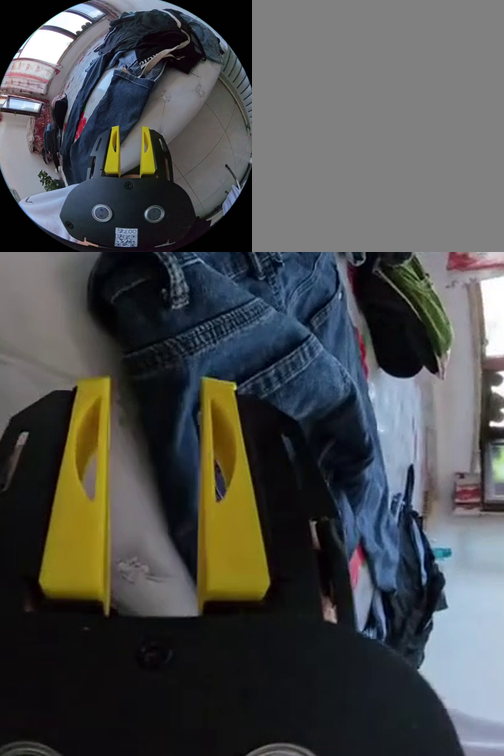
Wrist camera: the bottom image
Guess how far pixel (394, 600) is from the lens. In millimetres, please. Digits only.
1157
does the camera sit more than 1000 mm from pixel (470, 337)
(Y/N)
Y
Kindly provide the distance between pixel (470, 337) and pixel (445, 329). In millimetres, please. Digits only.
1558
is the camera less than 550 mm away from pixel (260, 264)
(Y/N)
Y
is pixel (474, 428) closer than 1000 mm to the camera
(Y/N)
N
